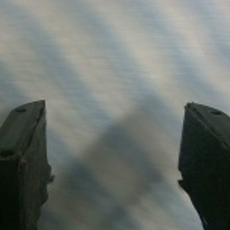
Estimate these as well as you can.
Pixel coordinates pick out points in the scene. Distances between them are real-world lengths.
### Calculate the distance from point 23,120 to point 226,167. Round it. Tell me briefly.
The distance of point 23,120 from point 226,167 is about 5 cm.

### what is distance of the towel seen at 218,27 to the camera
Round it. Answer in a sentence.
By my estimate, the towel seen at 218,27 is 15 cm from the camera.

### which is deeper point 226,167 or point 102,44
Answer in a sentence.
Between point 226,167 and point 102,44, the greater distance from the camera belongs to point 102,44.

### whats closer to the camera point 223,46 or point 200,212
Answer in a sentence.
In this photo, of point 223,46 and point 200,212, the one closer to the camera is point 200,212.

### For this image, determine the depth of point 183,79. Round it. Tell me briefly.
The scene depth at point 183,79 is 15 cm.

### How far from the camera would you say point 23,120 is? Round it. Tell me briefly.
Point 23,120 is at a depth of 9 cm.

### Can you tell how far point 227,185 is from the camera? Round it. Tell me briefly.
The z-distance from the camera to point 227,185 is 8 cm.

